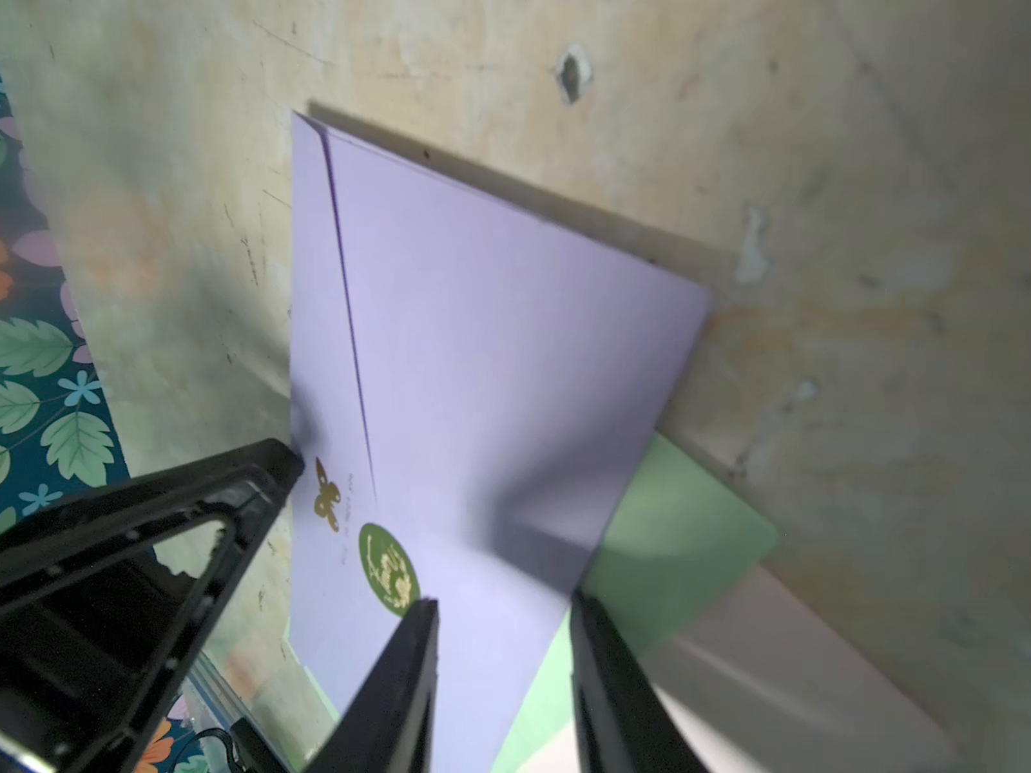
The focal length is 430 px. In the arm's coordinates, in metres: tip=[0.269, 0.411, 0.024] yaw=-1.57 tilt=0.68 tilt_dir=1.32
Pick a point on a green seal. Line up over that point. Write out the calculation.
Green seal: pixel (388, 570)
Spot straight below the gripper: (524, 591)
Error right in the image: about -0.053 m
Error up in the image: about -0.022 m (measured parallel to the ground, though from here the point appears above the landing spot)
Image right, in the arm's axes = (cos(yaw), sin(yaw)) = (cos(-1.57), sin(-1.57)) = (0.001, -1.000)
Image up, in the arm's axes = (-sin(yaw), cos(yaw)) = (1.000, 0.001)
Move = error right * image right + error up * image up = -0.053 * (0.001, -1.000) + (-0.022) * (1.000, 0.001) = (-0.022, 0.053) m
Target = tip + move = (0.269, 0.411) + (-0.022, 0.053) = (0.247, 0.464) m
Distance to move = sqrt((-0.022)^2 + 0.053^2) = 0.057 m
Lined up already (within 0.02 m)? 0.057 >= 0.02, so no
